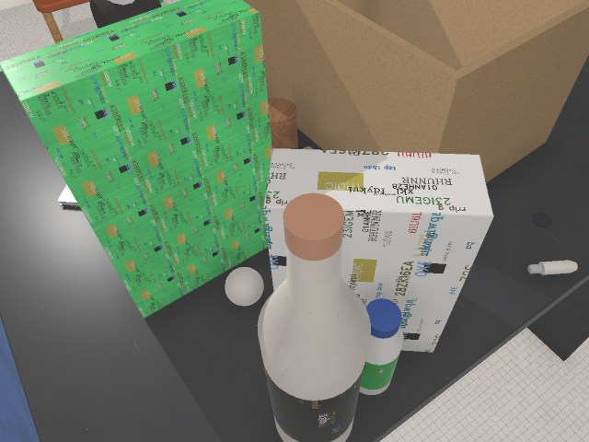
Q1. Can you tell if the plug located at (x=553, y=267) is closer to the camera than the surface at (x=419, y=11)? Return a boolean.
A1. True

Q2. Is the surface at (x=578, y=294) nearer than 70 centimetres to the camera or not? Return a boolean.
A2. False

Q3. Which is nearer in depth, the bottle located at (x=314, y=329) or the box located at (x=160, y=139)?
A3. The bottle.

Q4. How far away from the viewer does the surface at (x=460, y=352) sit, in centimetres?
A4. 50.7 centimetres.

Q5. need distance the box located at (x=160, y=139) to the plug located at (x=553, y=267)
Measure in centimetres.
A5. 44.7 centimetres.

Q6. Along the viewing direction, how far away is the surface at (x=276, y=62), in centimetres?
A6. 69.2 centimetres.

